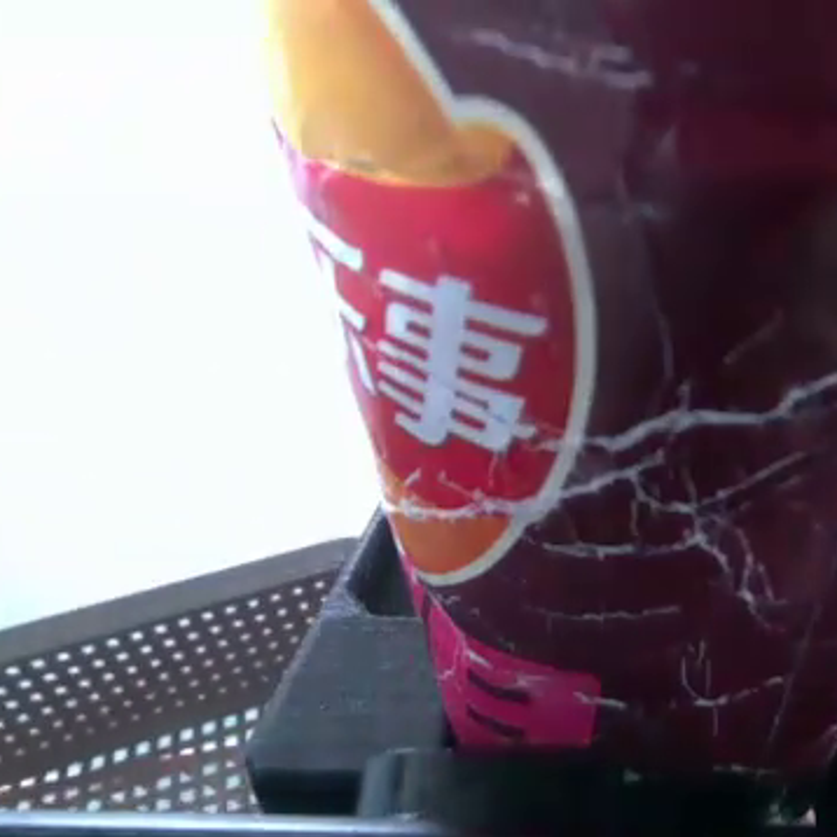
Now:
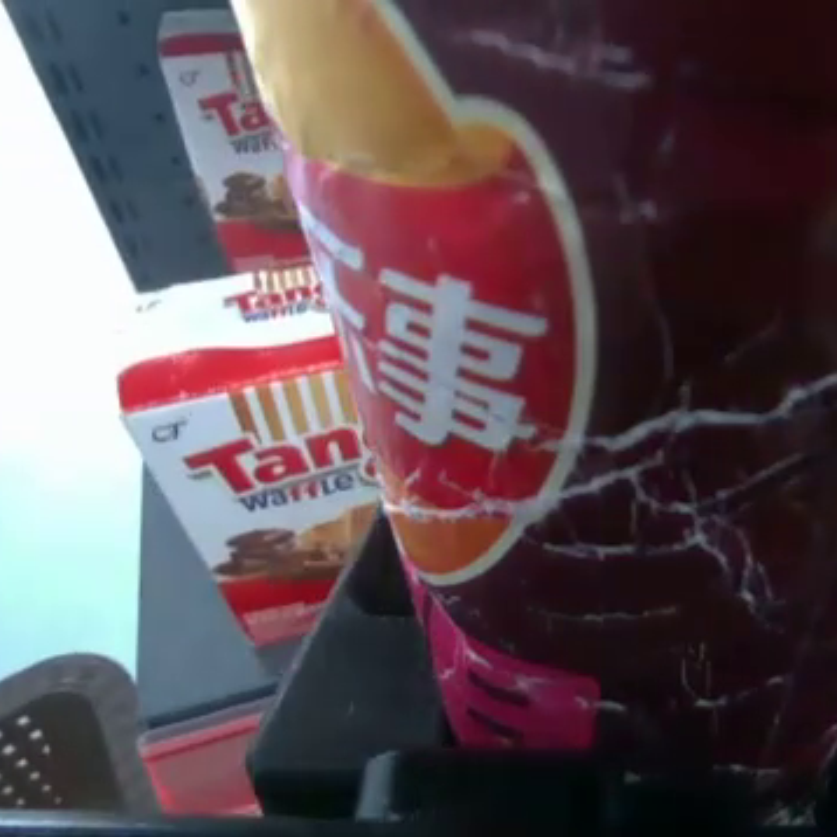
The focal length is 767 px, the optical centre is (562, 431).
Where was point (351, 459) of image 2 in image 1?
hidden
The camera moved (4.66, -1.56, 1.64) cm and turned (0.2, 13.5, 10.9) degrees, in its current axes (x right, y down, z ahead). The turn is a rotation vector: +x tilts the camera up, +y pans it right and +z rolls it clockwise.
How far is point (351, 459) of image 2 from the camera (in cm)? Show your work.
Match in image 1: hidden, so can't triangulate
Depth: about 23.0 cm
